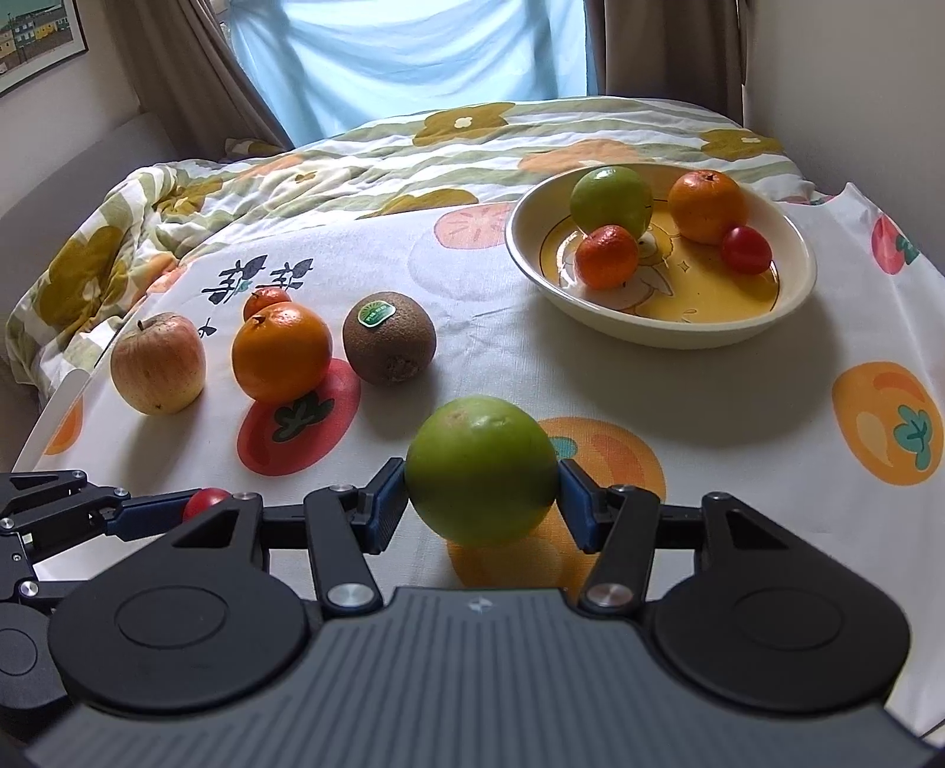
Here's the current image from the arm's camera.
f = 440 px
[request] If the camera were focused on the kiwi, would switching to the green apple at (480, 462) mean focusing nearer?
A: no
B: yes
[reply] B
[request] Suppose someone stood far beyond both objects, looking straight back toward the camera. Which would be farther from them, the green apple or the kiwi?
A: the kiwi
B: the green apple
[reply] B
